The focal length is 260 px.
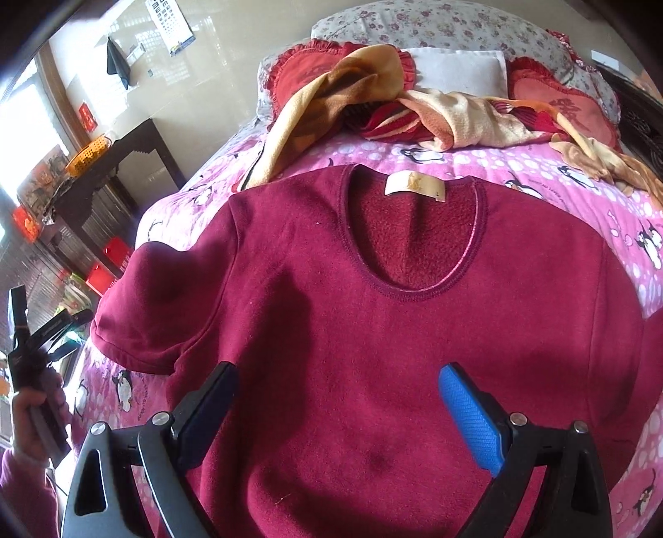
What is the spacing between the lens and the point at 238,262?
0.22 metres

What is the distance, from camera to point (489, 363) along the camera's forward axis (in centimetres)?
13.2

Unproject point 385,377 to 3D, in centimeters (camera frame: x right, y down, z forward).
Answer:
(3.3, 5.3, 15.5)

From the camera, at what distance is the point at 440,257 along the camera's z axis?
16.6 centimetres

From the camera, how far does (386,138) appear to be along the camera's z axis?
0.25 meters

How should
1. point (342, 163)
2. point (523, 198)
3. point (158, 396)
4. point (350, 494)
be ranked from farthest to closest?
point (342, 163), point (158, 396), point (523, 198), point (350, 494)

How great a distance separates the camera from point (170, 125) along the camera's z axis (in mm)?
1057

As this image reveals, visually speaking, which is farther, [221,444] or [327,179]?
[327,179]

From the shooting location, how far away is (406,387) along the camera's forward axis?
0.15 m

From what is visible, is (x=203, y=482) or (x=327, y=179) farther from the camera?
(x=327, y=179)

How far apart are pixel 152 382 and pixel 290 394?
0.16m

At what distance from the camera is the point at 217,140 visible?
1.17 metres

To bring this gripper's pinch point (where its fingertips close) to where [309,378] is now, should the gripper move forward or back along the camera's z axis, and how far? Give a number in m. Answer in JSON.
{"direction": "forward", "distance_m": 0.039}

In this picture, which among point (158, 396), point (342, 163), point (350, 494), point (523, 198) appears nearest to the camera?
point (350, 494)

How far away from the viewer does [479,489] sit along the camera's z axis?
95 mm

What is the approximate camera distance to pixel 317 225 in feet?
0.64

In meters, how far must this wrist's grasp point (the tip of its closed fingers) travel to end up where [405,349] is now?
0.05

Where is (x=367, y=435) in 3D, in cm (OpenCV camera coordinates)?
(2.0, 8.7, 13.8)

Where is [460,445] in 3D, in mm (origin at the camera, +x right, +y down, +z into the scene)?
(73, 87, 116)

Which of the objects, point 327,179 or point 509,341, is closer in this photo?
point 509,341

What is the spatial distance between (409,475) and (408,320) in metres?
0.10

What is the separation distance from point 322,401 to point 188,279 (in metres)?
0.18

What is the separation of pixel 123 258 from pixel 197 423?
160.8cm

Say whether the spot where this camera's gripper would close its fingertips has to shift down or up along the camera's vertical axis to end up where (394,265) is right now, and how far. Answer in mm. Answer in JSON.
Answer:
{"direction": "up", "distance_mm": 57}

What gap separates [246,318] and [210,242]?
10.5 cm

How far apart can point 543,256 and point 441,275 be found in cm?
7.9

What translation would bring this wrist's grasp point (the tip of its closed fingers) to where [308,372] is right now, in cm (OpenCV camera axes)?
(-1.9, 1.8, 4.1)
